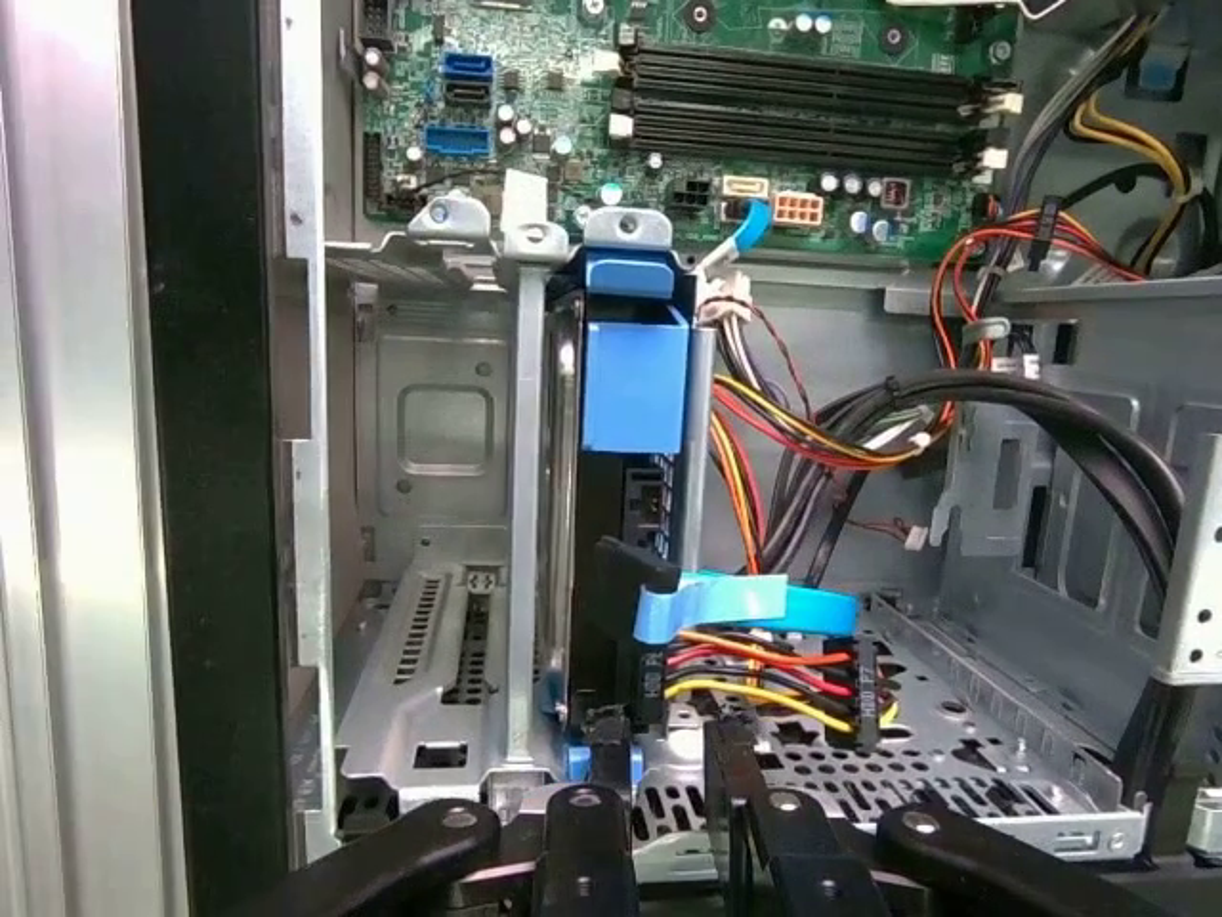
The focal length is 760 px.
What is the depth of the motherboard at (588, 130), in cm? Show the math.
True span: about 23.5 cm
Endpoints: (361, 130), (1003, 130)
Apparent span = 1003 - 361 = 642 px
Distance = focal length * true span / apparent span = 760 * 23.5 / 642 = 27.8 cm
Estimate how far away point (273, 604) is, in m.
0.137
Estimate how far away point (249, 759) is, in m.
0.141
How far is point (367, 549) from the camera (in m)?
0.309
